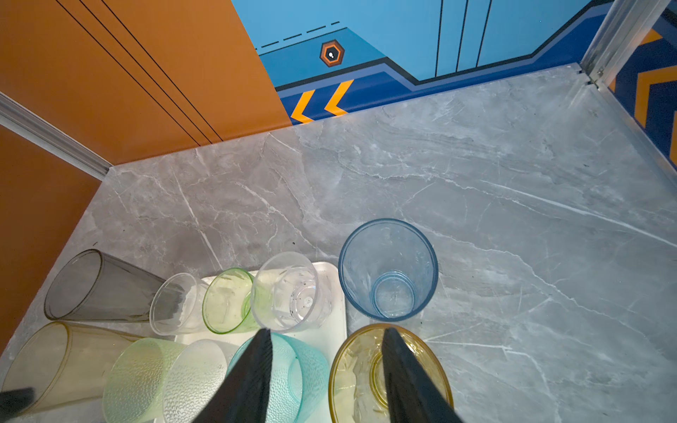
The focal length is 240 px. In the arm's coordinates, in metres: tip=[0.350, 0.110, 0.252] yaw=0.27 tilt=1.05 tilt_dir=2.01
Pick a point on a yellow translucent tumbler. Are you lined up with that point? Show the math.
Yellow translucent tumbler: pixel (358, 374)
Spot straight below the gripper: (368, 349)
Gap right in the image ≈ -0.010 m
Gap up in the image ≈ -0.016 m
Image right, in the arm's axes = (cos(yaw), sin(yaw)) = (cos(0.27), sin(0.27)) = (0.964, 0.267)
Image up, in the arm's axes = (-sin(yaw), cos(yaw)) = (-0.267, 0.964)
Move = gap right * image right + gap up * image up = -0.010 * (0.964, 0.267) + (-0.016) * (-0.267, 0.964) = (-0.005, -0.018) m
Target = tip + move = (0.350, 0.110) + (-0.005, -0.018) = (0.345, 0.092) m
Distance to move = sqrt((-0.005)^2 + (-0.018)^2) = 0.019 m
Lined up (within 0.02 m)? 0.019 < 0.02, so yes
